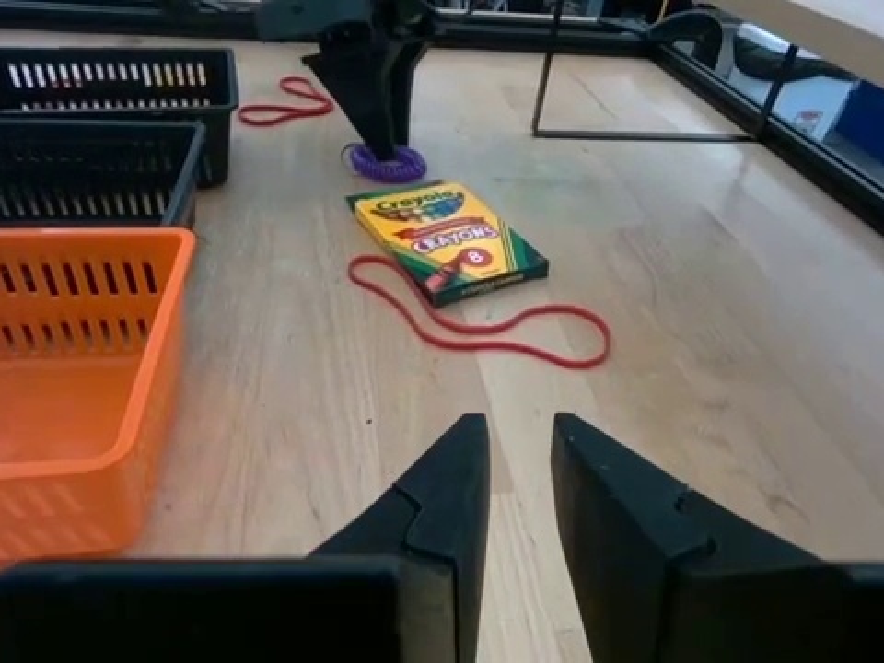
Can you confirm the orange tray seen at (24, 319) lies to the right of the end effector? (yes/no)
No.
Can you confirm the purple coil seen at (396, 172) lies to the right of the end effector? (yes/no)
No.
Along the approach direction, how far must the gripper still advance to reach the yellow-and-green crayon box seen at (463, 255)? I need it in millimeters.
212
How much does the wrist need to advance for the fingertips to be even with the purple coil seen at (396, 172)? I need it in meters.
0.311
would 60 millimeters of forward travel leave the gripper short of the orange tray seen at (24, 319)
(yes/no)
Yes.
